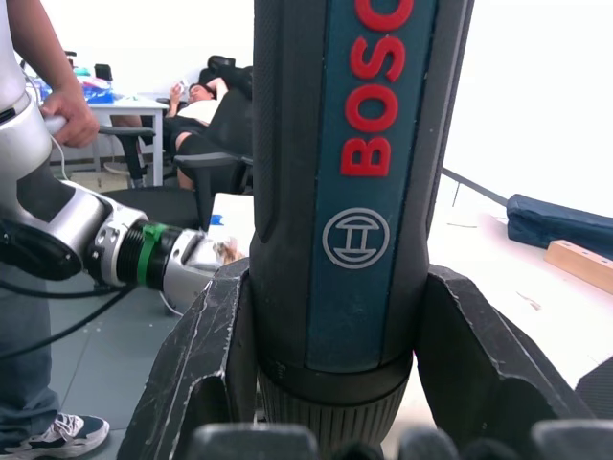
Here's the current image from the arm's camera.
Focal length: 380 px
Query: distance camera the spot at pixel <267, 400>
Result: 8.7 centimeters
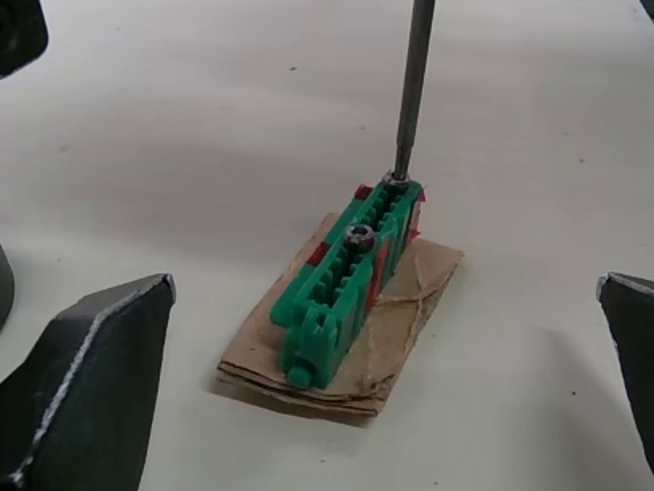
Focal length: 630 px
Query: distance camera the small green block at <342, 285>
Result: 10.4 centimeters
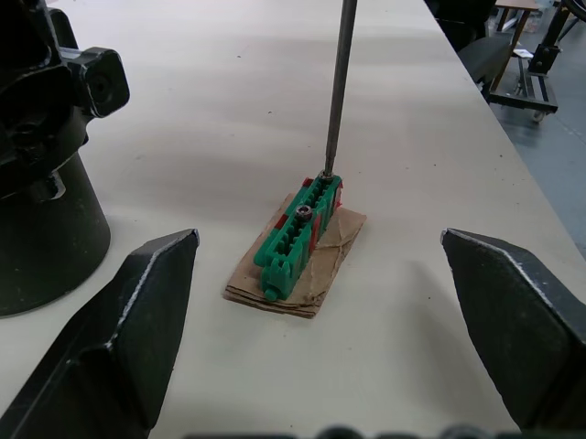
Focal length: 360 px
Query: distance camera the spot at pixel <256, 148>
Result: 16.4 centimeters
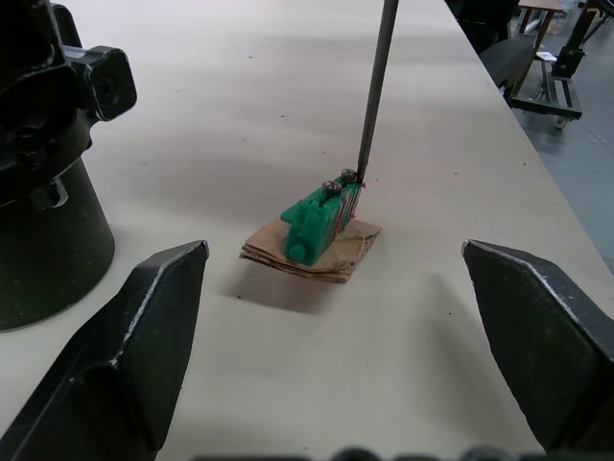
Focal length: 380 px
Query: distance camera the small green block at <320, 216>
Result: 9.4 centimeters
